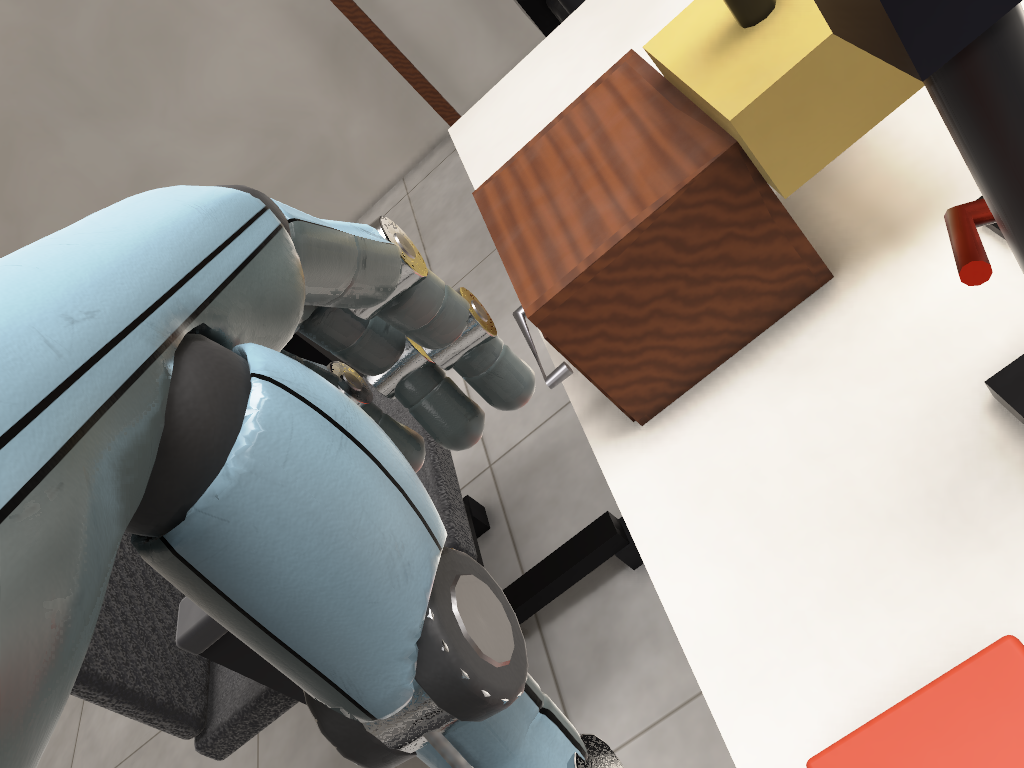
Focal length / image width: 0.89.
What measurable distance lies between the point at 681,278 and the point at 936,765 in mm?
384

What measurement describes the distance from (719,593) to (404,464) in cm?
57.0

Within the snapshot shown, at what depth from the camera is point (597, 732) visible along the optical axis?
1558mm

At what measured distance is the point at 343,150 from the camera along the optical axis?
3451mm

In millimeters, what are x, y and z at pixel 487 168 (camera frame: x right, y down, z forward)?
(-35, -304, 1297)

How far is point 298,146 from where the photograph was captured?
340.7cm

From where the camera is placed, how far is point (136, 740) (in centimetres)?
250.9

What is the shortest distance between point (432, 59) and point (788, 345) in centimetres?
287.9

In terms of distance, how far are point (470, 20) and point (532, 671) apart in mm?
2413

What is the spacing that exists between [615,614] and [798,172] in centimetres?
117.4

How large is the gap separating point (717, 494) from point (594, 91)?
393mm

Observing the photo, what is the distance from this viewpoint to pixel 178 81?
318.9 centimetres

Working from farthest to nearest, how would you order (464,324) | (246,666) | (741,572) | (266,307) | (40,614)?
(246,666) → (741,572) → (464,324) → (266,307) → (40,614)

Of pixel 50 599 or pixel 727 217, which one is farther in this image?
pixel 727 217

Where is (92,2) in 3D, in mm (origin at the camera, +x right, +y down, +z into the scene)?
(-1366, -1243, 2995)

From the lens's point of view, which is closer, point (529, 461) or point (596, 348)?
point (596, 348)

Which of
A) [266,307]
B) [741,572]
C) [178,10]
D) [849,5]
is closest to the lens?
[266,307]

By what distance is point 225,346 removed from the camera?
118 millimetres

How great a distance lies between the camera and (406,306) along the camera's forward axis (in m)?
0.213

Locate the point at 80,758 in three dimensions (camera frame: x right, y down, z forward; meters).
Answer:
(-1.245, 1.080, 2.653)

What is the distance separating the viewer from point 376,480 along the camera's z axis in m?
0.112

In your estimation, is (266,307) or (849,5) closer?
(266,307)

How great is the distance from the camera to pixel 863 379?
672mm
